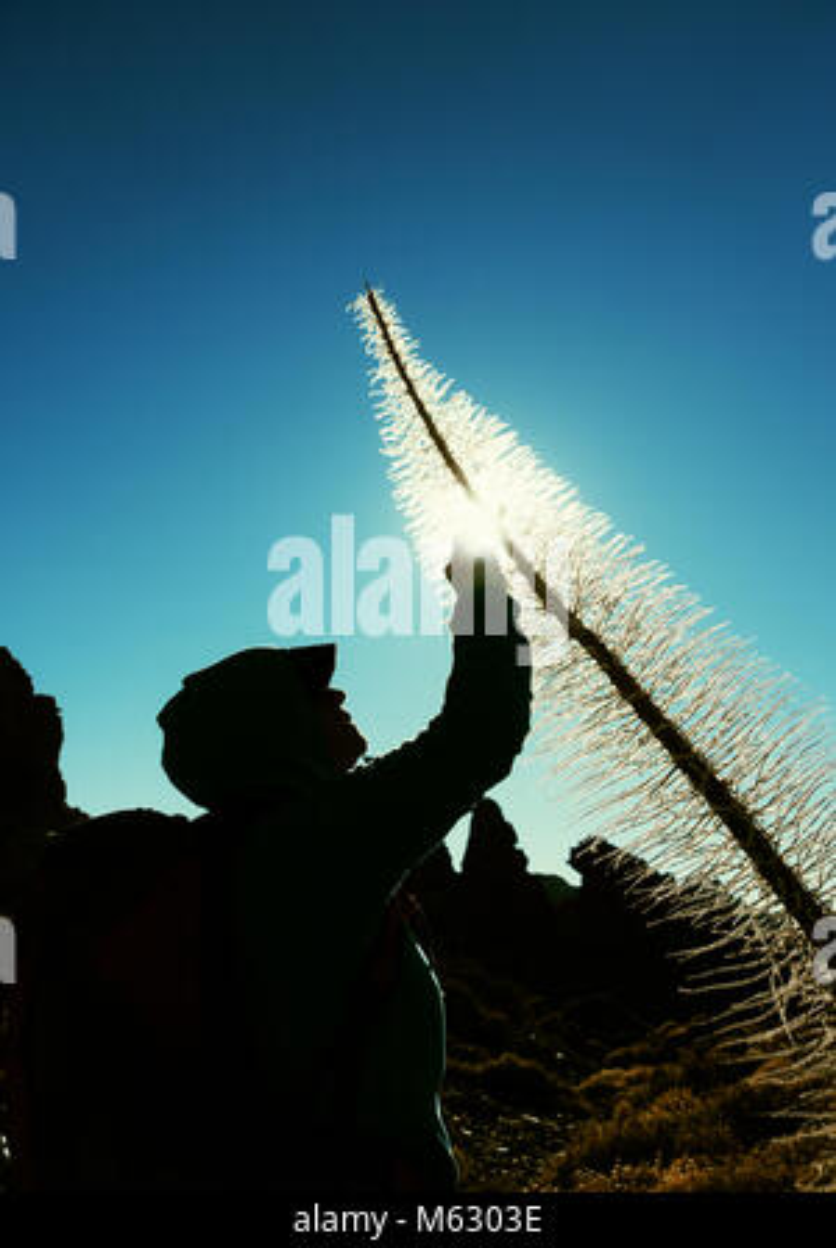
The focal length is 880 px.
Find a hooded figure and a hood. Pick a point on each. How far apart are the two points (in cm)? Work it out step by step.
Hooded figure: pixel (327, 909), depth ≈ 113.4 cm
Hood: pixel (246, 725), depth ≈ 136.9 cm
Offset in the image plane ≈ 25.7 cm
Depth offset = 136.9 - 113.4 = 23.5 cm
Straight-line distance = √(offset in the image plane² + depth offset²) = √(25.7² + 23.5²) = 34.8 cm
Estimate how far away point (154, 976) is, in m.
1.173
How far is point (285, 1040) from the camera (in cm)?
117.3
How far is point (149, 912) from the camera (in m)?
1.183
